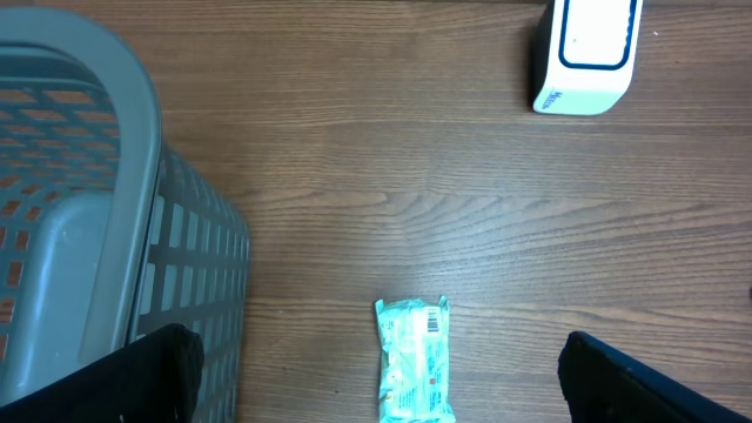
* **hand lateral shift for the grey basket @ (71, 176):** 0.298 metres to the left
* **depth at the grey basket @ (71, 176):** 0.367 metres
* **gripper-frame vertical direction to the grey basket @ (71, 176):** down
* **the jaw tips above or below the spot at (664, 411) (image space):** above
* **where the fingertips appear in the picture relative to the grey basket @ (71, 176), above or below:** below
